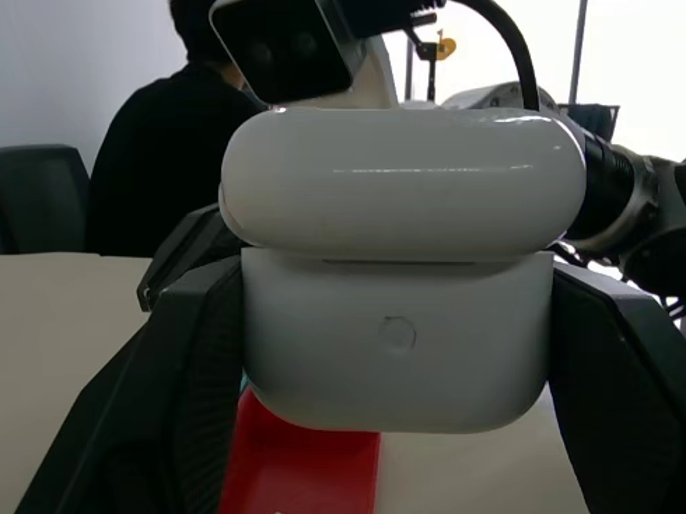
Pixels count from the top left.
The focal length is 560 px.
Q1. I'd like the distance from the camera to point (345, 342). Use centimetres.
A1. 8.6cm

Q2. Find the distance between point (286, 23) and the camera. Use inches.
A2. 6.7in

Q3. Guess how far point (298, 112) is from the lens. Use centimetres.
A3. 8.7cm

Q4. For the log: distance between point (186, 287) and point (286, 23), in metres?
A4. 0.121m

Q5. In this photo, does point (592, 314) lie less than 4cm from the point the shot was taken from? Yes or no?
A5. no

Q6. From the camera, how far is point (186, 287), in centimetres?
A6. 7.9cm

